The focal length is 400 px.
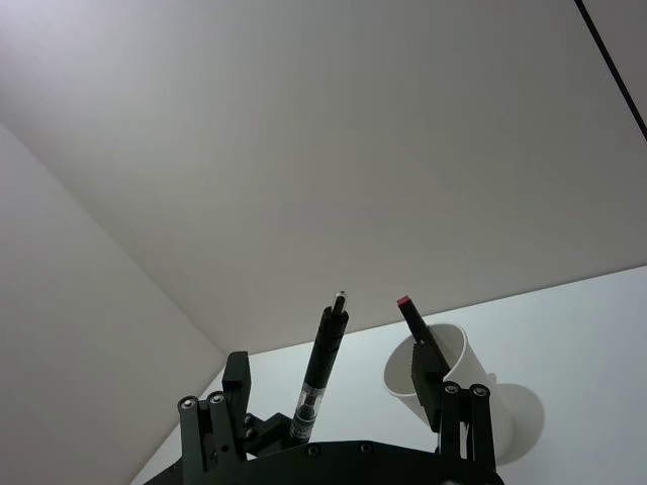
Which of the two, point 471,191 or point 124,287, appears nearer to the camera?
point 471,191

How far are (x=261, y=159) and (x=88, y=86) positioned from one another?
1.138 ft

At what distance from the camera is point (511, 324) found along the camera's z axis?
1.841 ft

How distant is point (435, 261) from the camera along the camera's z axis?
0.621 meters

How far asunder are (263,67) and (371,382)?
52.3 cm

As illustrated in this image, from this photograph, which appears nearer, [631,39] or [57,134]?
[631,39]

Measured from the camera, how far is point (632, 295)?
1.578ft

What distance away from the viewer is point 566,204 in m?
0.480

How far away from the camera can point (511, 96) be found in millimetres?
451

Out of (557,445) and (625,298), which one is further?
(625,298)

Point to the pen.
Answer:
(320, 377)

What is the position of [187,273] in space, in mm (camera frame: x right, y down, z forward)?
(-313, 70, 902)

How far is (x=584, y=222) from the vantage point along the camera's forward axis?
48.0 centimetres

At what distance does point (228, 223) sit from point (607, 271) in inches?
23.67

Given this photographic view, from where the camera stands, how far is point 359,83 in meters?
0.532

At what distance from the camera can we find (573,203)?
0.475 metres

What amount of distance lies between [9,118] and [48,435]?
649 millimetres

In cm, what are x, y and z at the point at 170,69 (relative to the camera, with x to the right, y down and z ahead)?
(-24.0, -26.9, 61.0)
